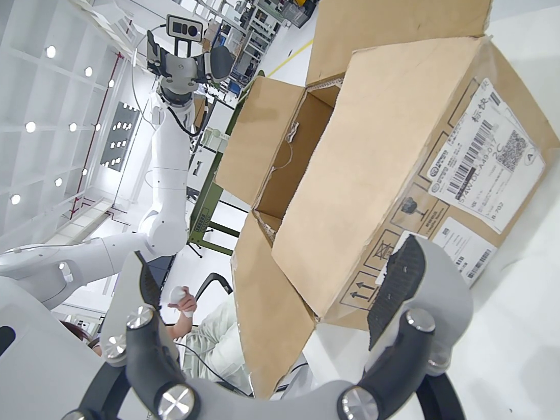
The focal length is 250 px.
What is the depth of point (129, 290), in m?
0.093
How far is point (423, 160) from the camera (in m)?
0.163
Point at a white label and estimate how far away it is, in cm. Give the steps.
Position in the image: (485, 152)
Edge pixels: (461, 210), (517, 119)
Size in pixels = √((517 − 461)² + (210 − 119)²) = 107 px
Real size ≈ 7.9 cm
Depth = focal length × real size ÷ size in pixels = 250 × 7.9 ÷ 107 = 18.5 cm
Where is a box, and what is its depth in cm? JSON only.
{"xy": [368, 147], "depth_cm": 19.9}
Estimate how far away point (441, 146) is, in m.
0.162
